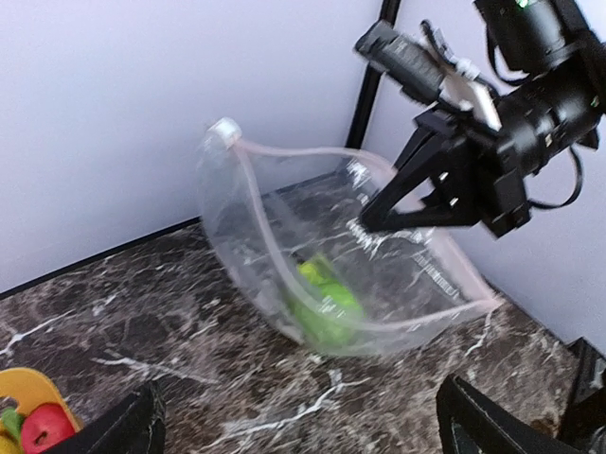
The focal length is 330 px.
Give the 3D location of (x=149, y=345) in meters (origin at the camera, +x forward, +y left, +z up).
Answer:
(0.375, 0.189, -0.153)

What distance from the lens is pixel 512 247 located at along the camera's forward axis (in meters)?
0.581

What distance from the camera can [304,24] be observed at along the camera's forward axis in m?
0.511

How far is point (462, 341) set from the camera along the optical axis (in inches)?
17.94

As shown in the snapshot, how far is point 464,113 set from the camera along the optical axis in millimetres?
179

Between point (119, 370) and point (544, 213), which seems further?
point (544, 213)

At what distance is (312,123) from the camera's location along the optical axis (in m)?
0.681

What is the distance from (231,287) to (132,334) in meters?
0.164

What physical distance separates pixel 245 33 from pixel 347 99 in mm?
325

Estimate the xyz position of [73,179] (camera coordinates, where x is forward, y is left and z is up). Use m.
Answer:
(0.398, 0.325, 0.072)

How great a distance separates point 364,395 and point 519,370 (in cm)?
29.1

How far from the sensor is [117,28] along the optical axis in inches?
12.74

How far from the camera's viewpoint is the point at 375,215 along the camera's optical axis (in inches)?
8.47

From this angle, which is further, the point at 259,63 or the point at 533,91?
the point at 259,63

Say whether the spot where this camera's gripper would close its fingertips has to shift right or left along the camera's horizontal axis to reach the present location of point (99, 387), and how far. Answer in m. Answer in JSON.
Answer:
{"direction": "left", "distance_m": 0.239}

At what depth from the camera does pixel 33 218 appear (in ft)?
1.235

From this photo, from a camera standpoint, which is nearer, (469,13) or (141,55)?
(141,55)

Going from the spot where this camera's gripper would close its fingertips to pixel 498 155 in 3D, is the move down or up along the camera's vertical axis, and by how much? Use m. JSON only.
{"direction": "up", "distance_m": 0.093}

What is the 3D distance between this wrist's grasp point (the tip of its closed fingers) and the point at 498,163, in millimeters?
155

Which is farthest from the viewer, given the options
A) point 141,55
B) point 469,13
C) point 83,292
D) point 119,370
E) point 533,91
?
point 469,13

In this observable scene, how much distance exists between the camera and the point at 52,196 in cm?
38.5

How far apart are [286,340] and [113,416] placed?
14.60 inches

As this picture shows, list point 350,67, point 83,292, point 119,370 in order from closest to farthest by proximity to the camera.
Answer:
point 119,370, point 83,292, point 350,67

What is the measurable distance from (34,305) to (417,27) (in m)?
0.886

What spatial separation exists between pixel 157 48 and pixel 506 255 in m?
0.750

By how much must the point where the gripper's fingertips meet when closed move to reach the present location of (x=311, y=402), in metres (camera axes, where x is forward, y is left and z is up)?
(0.265, -0.018, -0.158)

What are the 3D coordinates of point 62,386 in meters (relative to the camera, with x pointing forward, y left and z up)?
(0.298, 0.286, -0.196)
